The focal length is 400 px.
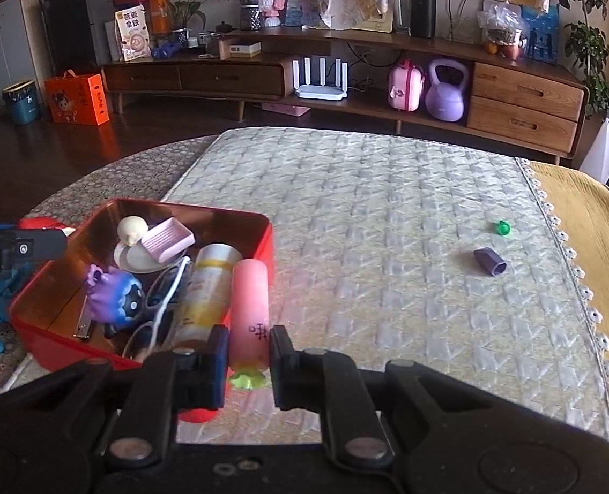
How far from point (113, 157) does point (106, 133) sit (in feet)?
1.179

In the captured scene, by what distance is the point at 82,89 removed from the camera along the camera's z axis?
1.920 m

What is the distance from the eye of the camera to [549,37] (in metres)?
1.407

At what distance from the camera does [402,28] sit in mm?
1649

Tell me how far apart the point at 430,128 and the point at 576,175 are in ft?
3.977

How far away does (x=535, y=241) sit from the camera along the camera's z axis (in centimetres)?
43.5

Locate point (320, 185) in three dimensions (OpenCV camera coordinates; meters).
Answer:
(0.021, -0.080, 0.525)

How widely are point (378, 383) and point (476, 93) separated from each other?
1663 millimetres

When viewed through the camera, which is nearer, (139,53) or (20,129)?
(139,53)

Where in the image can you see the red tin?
(256, 245)

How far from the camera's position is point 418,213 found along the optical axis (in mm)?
476

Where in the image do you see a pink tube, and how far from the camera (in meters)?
(251, 310), 0.147 meters

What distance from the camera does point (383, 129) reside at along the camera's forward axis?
182.5cm

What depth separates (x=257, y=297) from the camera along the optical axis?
153 mm

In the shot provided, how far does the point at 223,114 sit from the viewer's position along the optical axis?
202.9cm

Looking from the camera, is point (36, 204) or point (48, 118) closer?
point (36, 204)

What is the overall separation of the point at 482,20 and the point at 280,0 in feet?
3.247

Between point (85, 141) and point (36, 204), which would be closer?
point (36, 204)

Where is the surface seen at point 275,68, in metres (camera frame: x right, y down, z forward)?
(-0.116, -0.814, 1.693)
